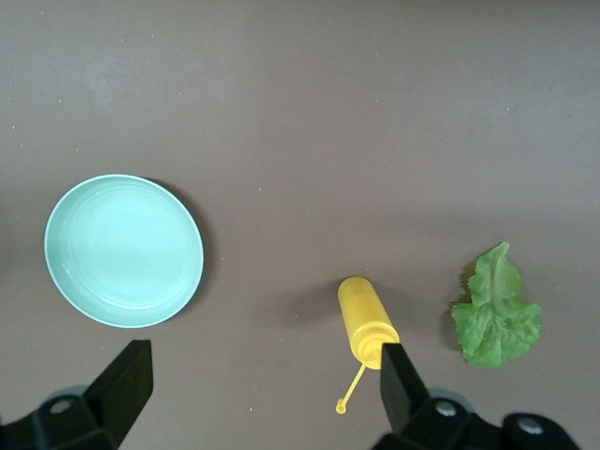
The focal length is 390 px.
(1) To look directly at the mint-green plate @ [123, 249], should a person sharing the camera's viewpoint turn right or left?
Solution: left
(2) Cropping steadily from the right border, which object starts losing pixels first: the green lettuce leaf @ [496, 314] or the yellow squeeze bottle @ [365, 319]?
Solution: the green lettuce leaf
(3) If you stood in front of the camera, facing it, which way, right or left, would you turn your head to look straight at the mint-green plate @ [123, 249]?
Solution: right
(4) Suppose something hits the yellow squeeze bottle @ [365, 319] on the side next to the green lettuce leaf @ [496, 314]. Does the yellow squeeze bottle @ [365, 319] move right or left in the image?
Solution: left
